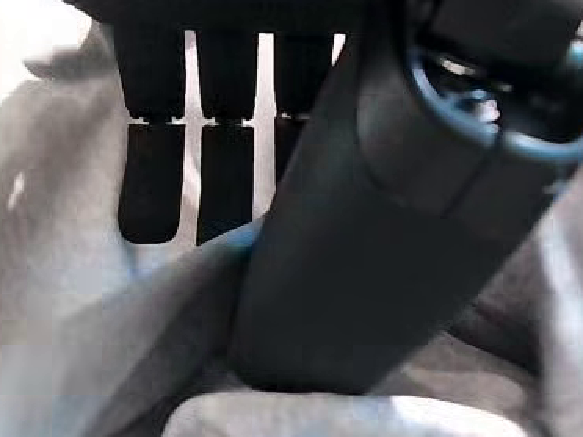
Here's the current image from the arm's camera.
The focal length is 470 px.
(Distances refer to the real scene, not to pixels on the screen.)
What's the length of the vector from the spot at (320, 256) to the spot at (61, 96)? Roughly is fine.
Answer: Approx. 4in.
closer to camera: the spot at (185, 126) or the spot at (488, 265)?
Answer: The spot at (488, 265).
Checking: how far is the spot at (320, 256) from my camera right now? Roughly is fine.
Answer: Approx. 3in.
How far does the camera sit from the spot at (317, 279)? Roughly is fine.
Answer: Approx. 3in.
the depth at the spot at (322, 342)? Roughly is fine.
Answer: Approx. 3in.
Could you estimate how far the spot at (61, 96) is from the camera? Roughly is fine.
Answer: Approx. 5in.
